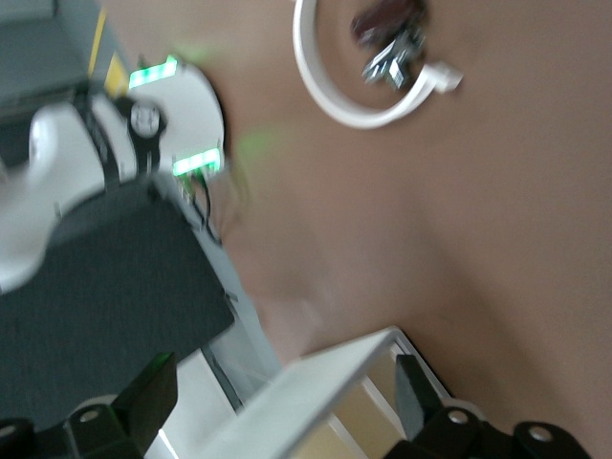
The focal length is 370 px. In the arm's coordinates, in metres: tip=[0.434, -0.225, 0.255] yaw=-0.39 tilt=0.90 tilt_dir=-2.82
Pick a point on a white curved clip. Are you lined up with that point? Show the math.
White curved clip: pixel (438, 76)
Where the gripper would land, going straight down: (504, 173)
Gap right in the picture ≈ -0.065 m
Gap up in the picture ≈ 0.073 m
Picture right, in the arm's axes = (cos(yaw), sin(yaw)) = (cos(-0.39), sin(-0.39)) = (0.925, -0.380)
Picture up, in the arm's axes = (-sin(yaw), cos(yaw)) = (0.380, 0.925)
Move = gap right · picture right + gap up · picture up = -0.065 · (0.925, -0.380) + 0.073 · (0.380, 0.925) = (-0.032, 0.092) m
Goal = tip + move = (0.434, -0.225) + (-0.032, 0.092) = (0.402, -0.133) m
Length of the move = √((-0.032)² + 0.092²) = 0.097 m
Lined up (within 0.02 m)? 0.097 ≥ 0.02, so no
